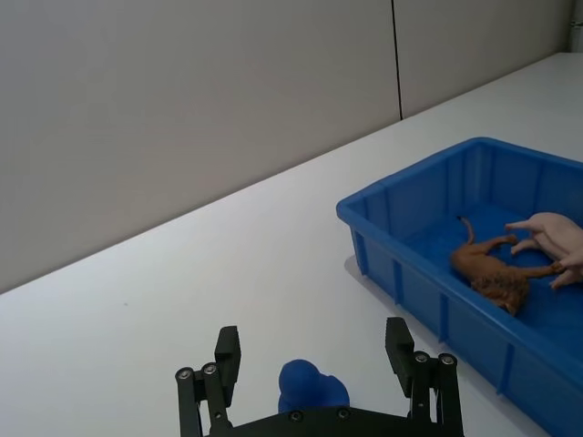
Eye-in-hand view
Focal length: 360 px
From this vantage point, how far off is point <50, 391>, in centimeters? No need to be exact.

29 centimeters.

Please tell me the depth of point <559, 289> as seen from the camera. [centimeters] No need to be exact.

26 centimeters.

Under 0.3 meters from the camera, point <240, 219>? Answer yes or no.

No.

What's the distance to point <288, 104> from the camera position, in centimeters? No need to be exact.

52 centimeters.

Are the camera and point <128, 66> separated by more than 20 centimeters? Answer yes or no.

Yes.

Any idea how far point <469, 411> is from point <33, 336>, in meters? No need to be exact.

0.39 meters.

